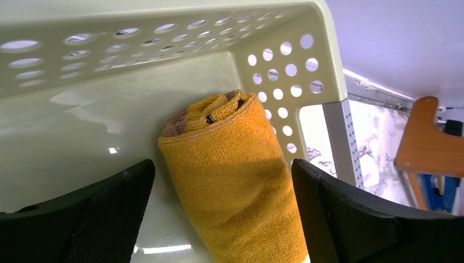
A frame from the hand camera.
- Estimate the distance from the fingertips to the yellow towel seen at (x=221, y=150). No need to be exact. Say it as you would aloud.
- One inch.
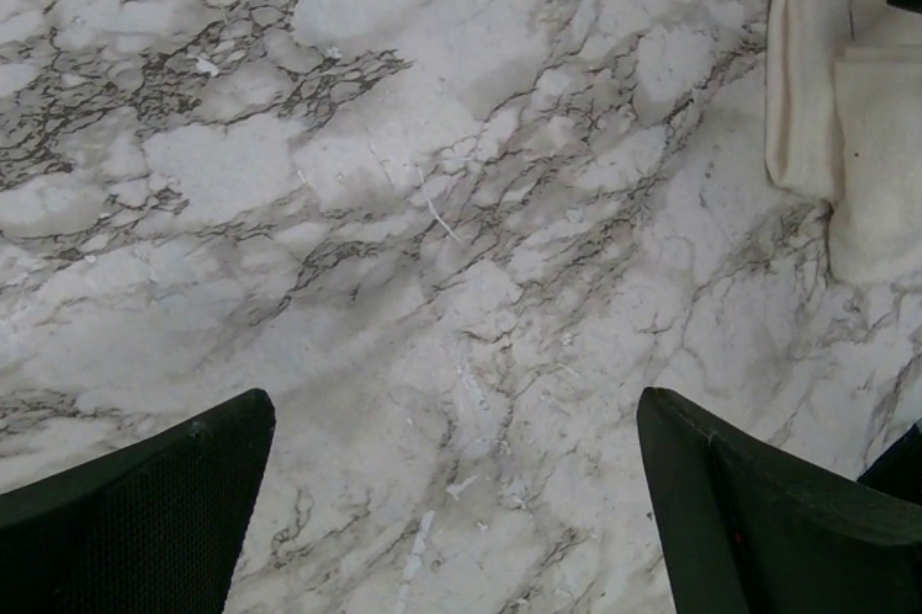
- Estimate the distance from the fingertips to the white towel seen at (x=812, y=25). No need to be exact. Say it as you would aloud.
- Seventeen inches.
